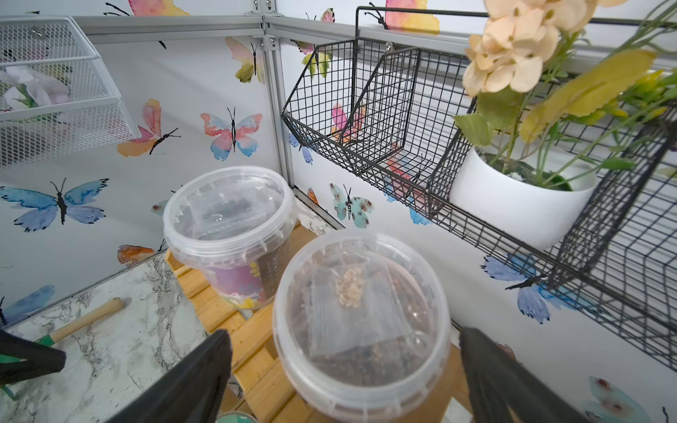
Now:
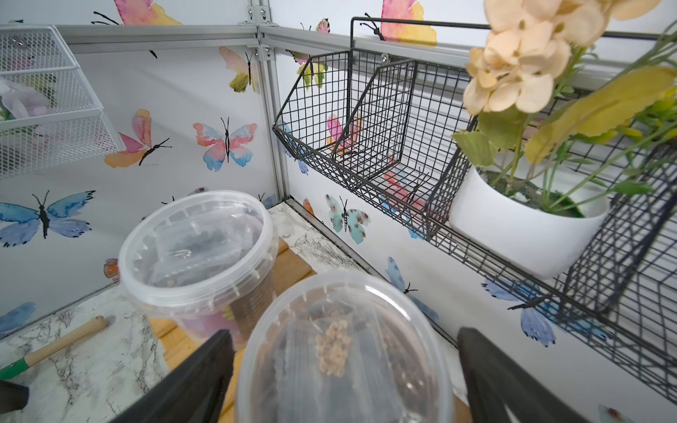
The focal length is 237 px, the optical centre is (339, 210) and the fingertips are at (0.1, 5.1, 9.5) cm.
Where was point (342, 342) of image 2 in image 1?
[358, 283]
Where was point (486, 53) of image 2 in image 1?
[484, 39]
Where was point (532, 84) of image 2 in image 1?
[525, 65]
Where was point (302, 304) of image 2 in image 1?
[322, 255]
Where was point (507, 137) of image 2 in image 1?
[504, 118]
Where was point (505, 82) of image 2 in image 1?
[501, 65]
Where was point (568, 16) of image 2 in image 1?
[557, 3]
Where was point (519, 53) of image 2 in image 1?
[514, 37]
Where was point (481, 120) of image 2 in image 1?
[480, 103]
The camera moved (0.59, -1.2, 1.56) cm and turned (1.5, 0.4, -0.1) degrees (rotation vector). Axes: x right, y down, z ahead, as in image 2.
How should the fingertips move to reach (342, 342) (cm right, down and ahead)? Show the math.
In image 1: (358, 283)
Lens distortion: small
With the camera's turn undone = (358, 283) rotated by (-1.5, -0.4, 0.1) degrees = (356, 290)
Shift in y = 290 - 342 = -52 px
Pixels from centre = 290 - 210 = 80 px
Depth = (focal length * move down - pixels from centre * move ahead) / shift = (237 * (-1.2) - 80 * 1.56) / (-52) = (-284.4 - 124.8) / (-52) = -409.2 / (-52) = 7.9 cm
Right of the camera ~ 0.1 cm
Down from the camera ~ 4.1 cm
From the fingertips = (right, down, depth) - fingertips = (0.1, 4.1, 7.9) - (0.1, 5.1, 9.5) = (0.0, -1.0, -1.6) cm
If I closed now, would that point be between the fingertips? maybe
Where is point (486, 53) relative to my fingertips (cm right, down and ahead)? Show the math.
In image 1: (484, 39)
Lens distortion: small
With the camera's turn undone = (484, 39) rotated by (-1.5, -0.4, 0.1) degrees = (479, 49)
Shift in x = 479 - 486 = -7 px, too small to triangulate
Depth ~ 13.0 cm
Right of the camera ~ 8.1 cm
Down from the camera ~ -8.0 cm
From the fingertips = (right, down, depth) - fingertips = (8.1, -8.0, 13.0) - (0.1, 5.1, 9.5) = (8.0, -13.1, 3.5) cm
If I closed now, would that point be between the fingertips? no
